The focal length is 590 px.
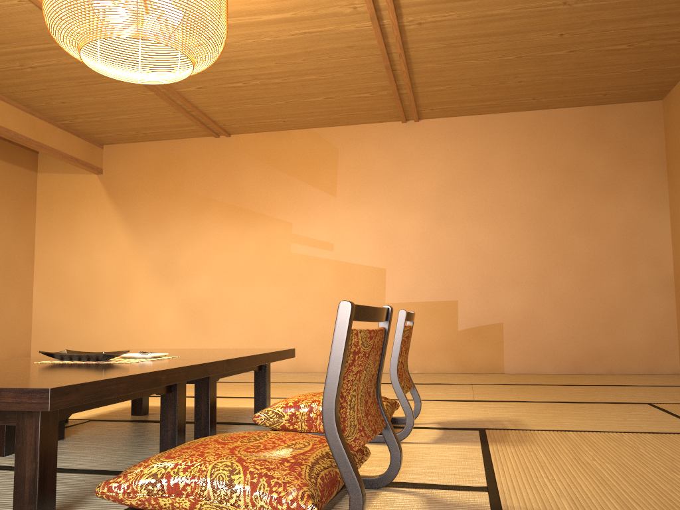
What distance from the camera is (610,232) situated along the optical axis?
5420 millimetres

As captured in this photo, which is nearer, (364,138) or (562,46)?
(562,46)

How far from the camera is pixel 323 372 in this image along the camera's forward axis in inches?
230

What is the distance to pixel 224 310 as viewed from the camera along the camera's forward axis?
20.1 ft

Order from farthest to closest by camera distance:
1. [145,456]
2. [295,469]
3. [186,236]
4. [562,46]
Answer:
[186,236] → [562,46] → [145,456] → [295,469]

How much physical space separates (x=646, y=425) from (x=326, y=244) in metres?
3.71

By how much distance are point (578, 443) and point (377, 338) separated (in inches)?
49.4

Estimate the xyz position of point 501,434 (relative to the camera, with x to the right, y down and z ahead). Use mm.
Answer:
(705, 732, 2566)

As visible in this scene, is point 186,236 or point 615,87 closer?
point 615,87

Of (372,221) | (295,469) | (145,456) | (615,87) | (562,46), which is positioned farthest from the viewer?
(372,221)

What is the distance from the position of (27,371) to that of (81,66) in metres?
3.50

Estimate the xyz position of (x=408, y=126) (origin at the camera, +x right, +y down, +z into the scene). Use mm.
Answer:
(681, -1404, 5895)

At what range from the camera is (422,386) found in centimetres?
449

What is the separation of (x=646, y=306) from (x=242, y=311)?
12.6ft

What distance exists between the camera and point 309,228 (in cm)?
601

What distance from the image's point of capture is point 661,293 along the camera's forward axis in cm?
529

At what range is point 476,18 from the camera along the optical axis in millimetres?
3929

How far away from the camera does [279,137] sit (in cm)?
617

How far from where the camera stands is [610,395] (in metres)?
3.85

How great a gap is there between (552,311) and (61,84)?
15.6 ft

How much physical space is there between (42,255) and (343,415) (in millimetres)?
6208

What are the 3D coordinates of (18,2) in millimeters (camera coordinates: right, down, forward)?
(-2003, -1642, 3665)

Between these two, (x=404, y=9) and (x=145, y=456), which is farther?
(x=404, y=9)
